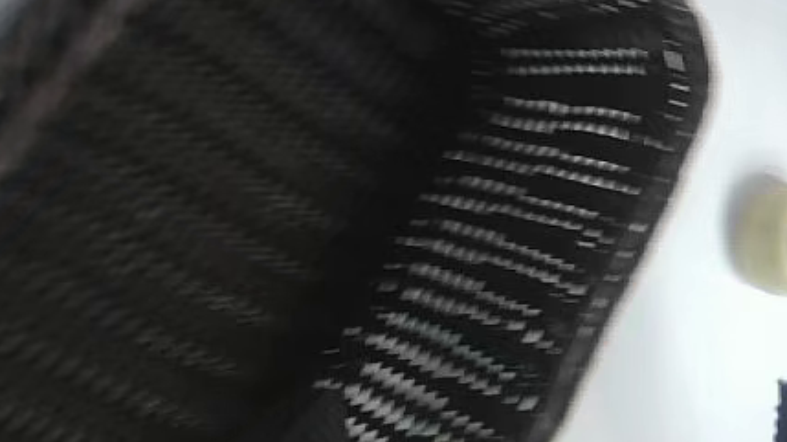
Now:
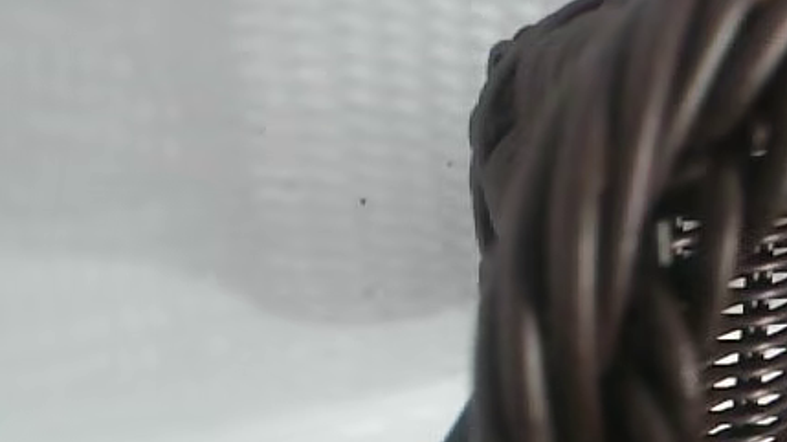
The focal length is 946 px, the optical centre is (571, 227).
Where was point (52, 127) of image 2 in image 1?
out of view
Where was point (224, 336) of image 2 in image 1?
out of view
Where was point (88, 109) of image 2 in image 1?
out of view
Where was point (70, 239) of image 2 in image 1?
out of view
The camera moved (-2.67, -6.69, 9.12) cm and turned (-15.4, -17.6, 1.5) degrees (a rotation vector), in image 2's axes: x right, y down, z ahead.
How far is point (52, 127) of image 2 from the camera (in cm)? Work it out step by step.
Same point in image 1: out of view, so can't triangulate
Depth by eye ≈ 20.7 cm
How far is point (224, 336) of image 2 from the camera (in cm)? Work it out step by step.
Same point in image 1: out of view, so can't triangulate
Depth by eye ≈ 23.9 cm
